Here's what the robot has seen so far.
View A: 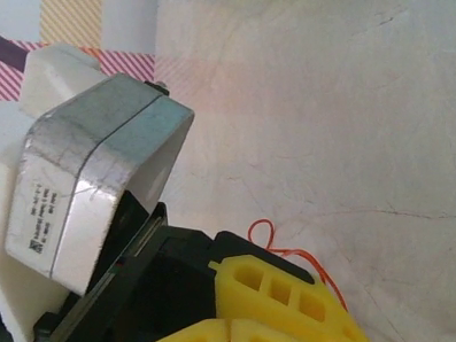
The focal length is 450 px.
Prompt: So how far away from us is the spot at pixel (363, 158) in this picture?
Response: approx. 203 mm

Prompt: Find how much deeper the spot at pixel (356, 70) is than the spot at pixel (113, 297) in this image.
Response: approx. 78 mm

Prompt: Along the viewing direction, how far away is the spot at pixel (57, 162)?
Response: approx. 86 mm

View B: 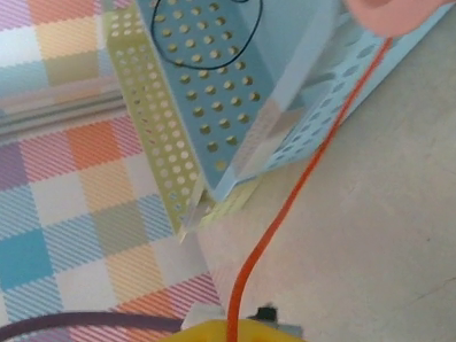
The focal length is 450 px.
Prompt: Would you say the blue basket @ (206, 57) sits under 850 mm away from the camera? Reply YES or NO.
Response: YES

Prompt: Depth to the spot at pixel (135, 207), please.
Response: approx. 852 mm

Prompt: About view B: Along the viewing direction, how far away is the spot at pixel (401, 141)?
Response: approx. 252 mm

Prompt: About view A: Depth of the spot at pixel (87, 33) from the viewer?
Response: approx. 677 mm

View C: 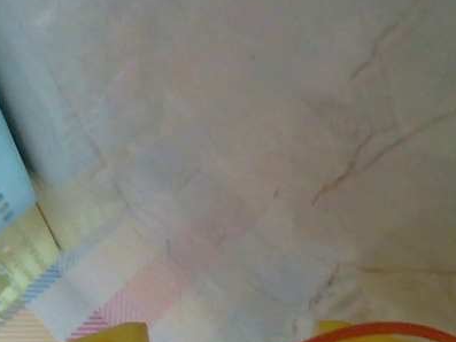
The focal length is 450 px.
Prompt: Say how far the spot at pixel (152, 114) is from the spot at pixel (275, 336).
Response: approx. 82 mm

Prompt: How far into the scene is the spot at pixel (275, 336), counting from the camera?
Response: approx. 139 mm

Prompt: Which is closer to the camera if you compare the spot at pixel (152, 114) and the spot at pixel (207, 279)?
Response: the spot at pixel (152, 114)

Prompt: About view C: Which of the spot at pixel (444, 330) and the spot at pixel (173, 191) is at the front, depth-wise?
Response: the spot at pixel (444, 330)

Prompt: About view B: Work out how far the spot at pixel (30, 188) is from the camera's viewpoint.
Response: approx. 819 mm

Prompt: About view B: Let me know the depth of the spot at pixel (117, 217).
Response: approx. 837 mm

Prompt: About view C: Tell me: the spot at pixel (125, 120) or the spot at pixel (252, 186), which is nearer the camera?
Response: the spot at pixel (252, 186)

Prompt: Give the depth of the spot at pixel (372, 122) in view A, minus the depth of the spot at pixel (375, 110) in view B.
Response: -66 mm

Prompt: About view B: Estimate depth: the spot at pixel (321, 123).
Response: approx. 268 mm

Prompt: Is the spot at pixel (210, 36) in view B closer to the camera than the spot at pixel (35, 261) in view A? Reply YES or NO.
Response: NO

